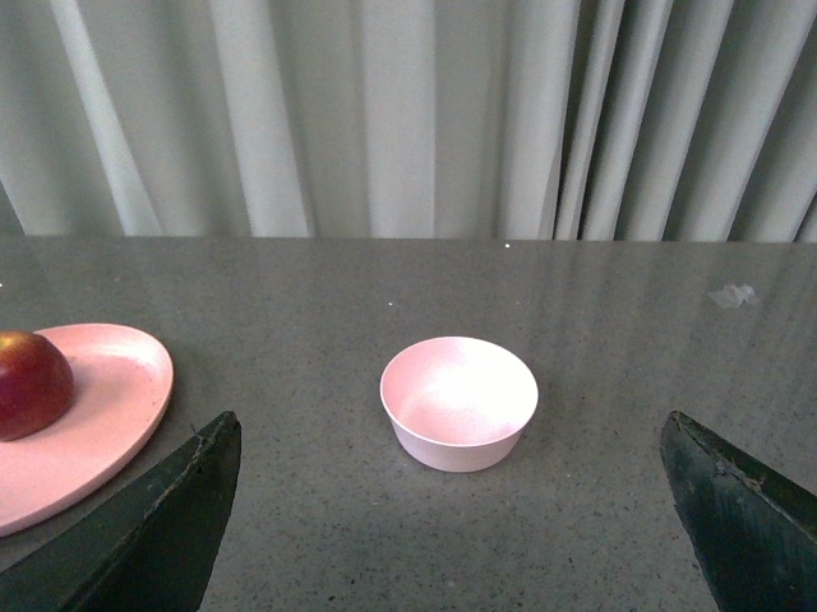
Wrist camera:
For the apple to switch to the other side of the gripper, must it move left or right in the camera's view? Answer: right
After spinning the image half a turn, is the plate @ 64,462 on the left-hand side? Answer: no
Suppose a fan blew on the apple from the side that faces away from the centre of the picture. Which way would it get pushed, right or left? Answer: right
